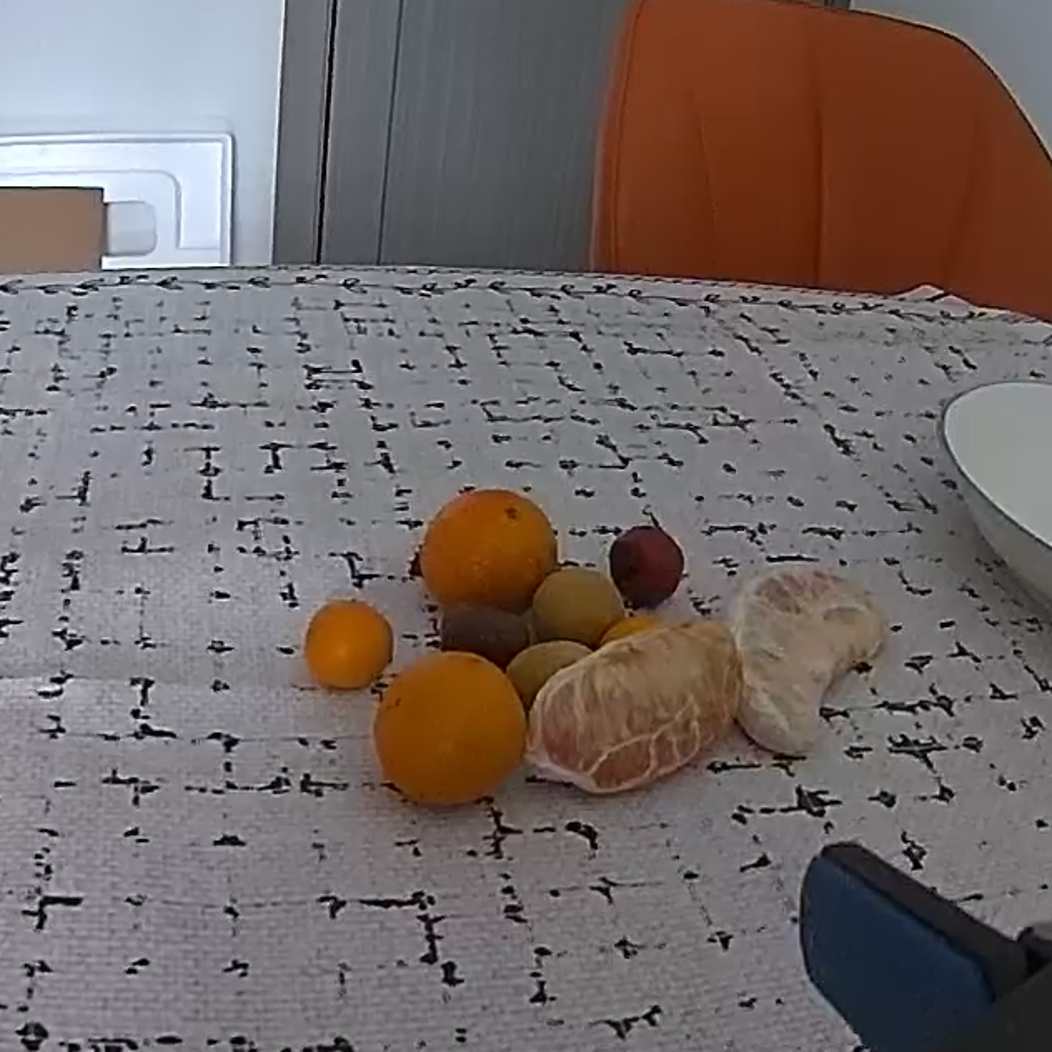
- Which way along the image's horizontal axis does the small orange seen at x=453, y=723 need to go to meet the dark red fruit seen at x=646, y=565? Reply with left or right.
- Right
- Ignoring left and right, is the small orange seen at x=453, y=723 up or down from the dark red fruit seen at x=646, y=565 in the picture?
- Down
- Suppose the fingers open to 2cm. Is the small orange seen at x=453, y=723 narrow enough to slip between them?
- No
